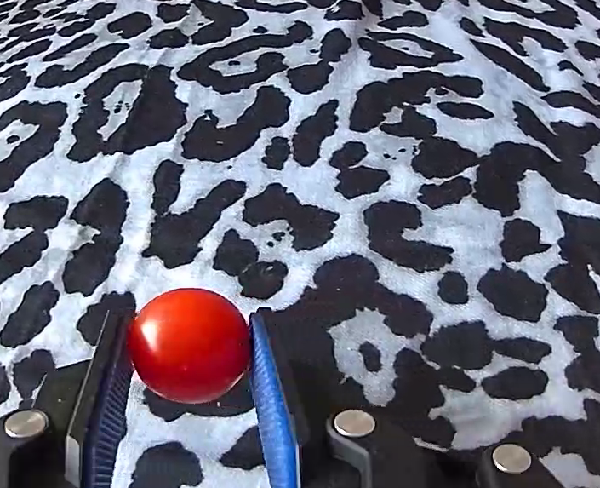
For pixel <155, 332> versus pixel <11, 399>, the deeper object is pixel <11, 399>.
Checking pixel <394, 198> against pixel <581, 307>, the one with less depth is pixel <581, 307>.
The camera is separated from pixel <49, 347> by 18.6 cm.
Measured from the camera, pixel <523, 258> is 19.0 cm away.
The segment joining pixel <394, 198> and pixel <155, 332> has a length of 13.1 cm.
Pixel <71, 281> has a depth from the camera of 20.4 cm.
